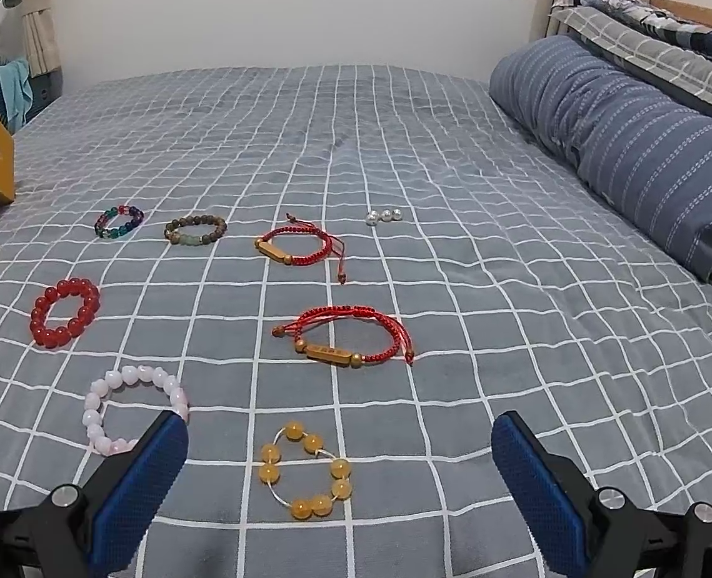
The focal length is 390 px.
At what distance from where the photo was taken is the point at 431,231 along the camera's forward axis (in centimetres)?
38.7

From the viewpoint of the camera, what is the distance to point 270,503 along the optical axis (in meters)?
0.16

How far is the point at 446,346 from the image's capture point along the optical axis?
0.853ft

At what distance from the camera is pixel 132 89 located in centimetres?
90.9

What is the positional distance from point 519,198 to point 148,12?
49.13 inches

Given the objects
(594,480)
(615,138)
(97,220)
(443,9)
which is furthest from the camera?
(443,9)

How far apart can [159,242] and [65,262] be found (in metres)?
0.10

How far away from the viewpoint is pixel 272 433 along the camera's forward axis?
0.20 meters

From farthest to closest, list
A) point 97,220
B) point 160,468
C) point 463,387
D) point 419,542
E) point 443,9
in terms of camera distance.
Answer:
point 443,9, point 97,220, point 463,387, point 419,542, point 160,468

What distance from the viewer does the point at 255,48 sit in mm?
1011

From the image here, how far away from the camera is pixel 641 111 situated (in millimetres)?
429

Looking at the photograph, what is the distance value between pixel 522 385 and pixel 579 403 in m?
0.04

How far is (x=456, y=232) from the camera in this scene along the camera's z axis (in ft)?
1.28

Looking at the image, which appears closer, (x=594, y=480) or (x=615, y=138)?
(x=594, y=480)

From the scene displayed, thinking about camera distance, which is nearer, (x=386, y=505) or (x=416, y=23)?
(x=386, y=505)

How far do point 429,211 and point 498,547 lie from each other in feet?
1.16

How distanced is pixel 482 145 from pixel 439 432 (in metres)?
0.66

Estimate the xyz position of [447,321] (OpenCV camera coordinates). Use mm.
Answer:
(68, 24, 279)

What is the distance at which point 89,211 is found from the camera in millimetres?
388

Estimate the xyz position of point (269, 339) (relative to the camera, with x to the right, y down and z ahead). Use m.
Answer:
(-0.058, 0.034, 0.251)

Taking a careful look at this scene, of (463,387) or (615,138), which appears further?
(615,138)

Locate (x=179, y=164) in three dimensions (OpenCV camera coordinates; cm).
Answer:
(-27.1, -19.7, 53.0)

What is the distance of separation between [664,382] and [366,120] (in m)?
0.74
